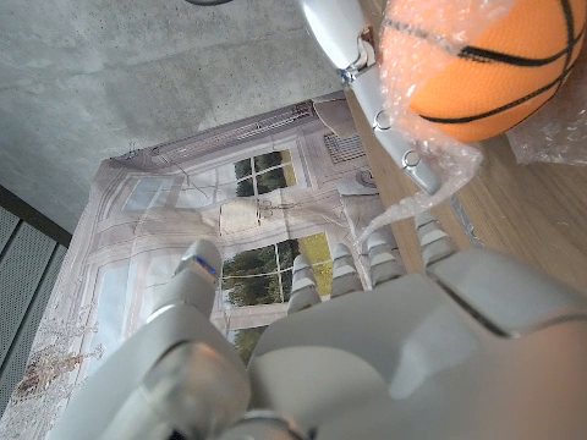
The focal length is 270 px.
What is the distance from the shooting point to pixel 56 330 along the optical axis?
611 mm

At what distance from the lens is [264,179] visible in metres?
0.822

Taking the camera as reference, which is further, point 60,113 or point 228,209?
point 60,113

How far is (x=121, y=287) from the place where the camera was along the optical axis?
61.2cm

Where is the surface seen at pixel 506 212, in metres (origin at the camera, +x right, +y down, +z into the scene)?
(0.202, -0.007, 0.247)

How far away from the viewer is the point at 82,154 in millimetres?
1209

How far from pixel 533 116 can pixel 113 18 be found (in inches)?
44.35

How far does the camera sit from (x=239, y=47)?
972 mm

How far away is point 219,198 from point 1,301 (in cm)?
112.1

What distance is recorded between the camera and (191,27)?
92.3cm

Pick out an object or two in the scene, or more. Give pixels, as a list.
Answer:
- ball (487, 60)

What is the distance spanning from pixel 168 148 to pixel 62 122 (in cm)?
45.1

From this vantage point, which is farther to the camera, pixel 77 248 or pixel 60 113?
pixel 60 113

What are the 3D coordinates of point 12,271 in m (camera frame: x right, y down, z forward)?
(-1.215, 0.210, 1.245)

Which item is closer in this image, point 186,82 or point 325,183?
point 325,183

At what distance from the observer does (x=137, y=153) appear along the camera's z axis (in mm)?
1034

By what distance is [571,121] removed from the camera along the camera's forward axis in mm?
173

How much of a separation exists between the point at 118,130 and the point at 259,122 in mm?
607
